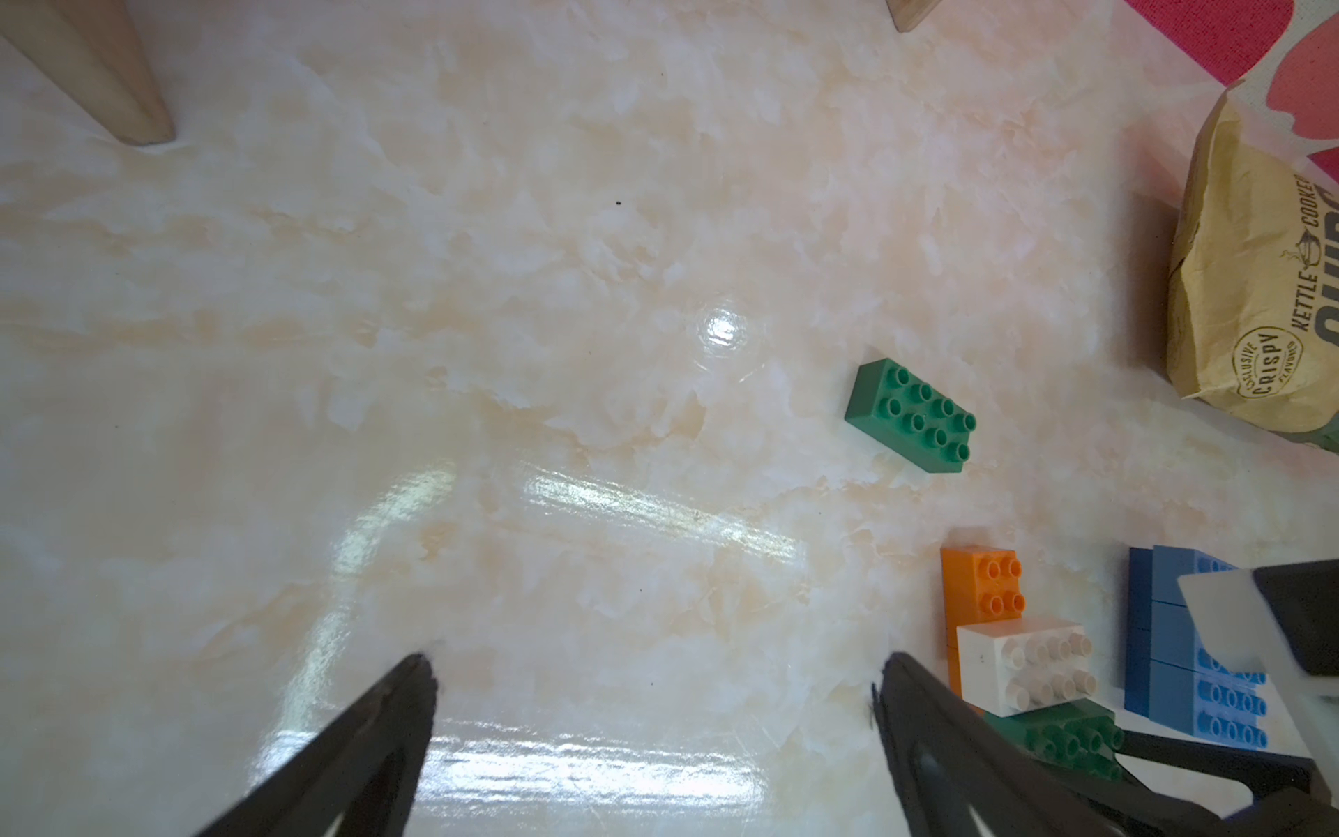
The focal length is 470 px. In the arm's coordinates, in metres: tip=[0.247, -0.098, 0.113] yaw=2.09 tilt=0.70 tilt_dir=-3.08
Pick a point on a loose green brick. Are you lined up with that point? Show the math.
Loose green brick: at (909, 417)
Where the gripper would land if lowered straight down: (574, 581)
Error right in the image ≈ 0.162 m
Error up in the image ≈ 0.066 m
Image right, in the arm's axes = (cos(yaw), sin(yaw)) = (cos(2.09), sin(2.09)) = (-0.496, 0.868)
Image up, in the arm's axes = (-sin(yaw), cos(yaw)) = (-0.868, -0.496)
Move = error right × image right + error up × image up = 0.162 × (-0.496, 0.868) + 0.066 × (-0.868, -0.496) = (-0.138, 0.108) m
Target = tip + move = (0.247, -0.098) + (-0.138, 0.108) = (0.109, 0.010) m
Length of the move = √((-0.138)² + 0.108²) = 0.175 m
Lined up (within 0.02 m)? 0.175 ≥ 0.02, so no
